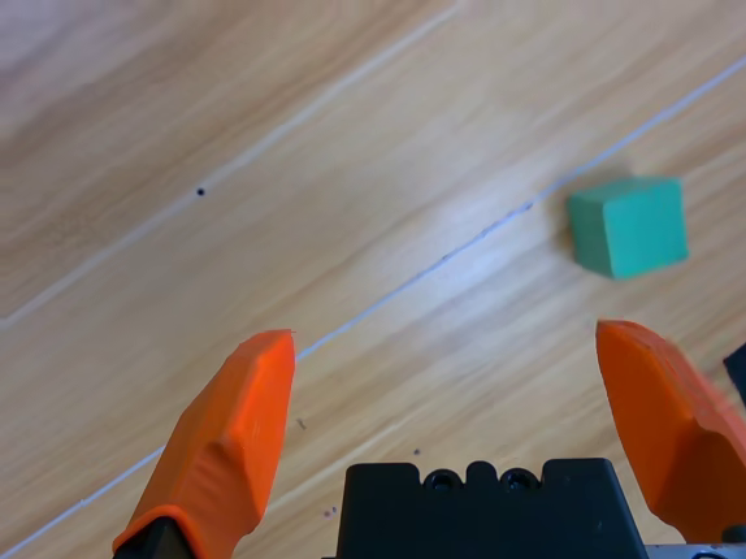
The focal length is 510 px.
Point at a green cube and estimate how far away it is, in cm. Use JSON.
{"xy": [627, 228], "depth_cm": 24.1}
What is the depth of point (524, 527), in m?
0.07
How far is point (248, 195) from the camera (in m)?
0.25
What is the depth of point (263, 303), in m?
0.27
